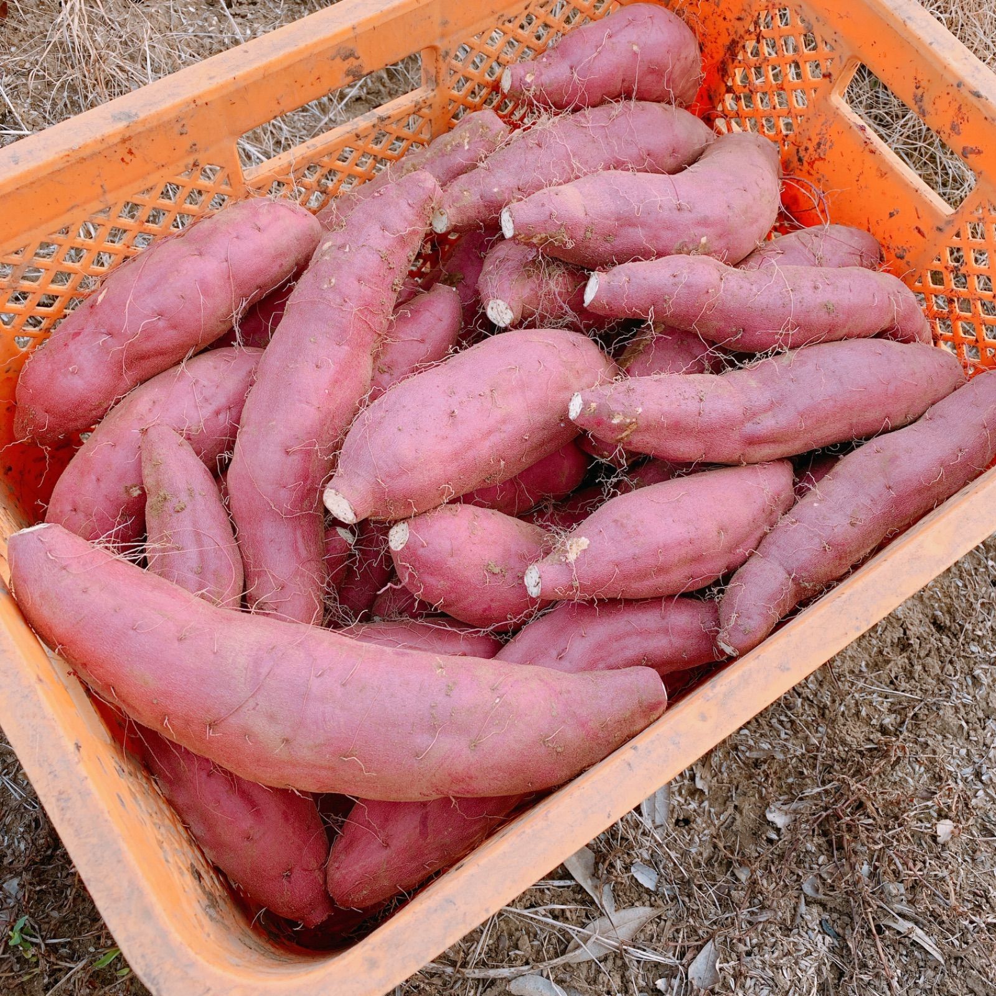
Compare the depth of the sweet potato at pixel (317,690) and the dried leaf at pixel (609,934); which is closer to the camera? the sweet potato
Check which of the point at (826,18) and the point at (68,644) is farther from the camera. the point at (826,18)
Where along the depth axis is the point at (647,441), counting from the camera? 70.0 centimeters
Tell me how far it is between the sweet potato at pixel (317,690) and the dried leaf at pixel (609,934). 24.3 centimeters
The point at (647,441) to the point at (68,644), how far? 30.0 centimeters
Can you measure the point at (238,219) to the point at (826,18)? 35.5 centimeters
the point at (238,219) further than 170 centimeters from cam no
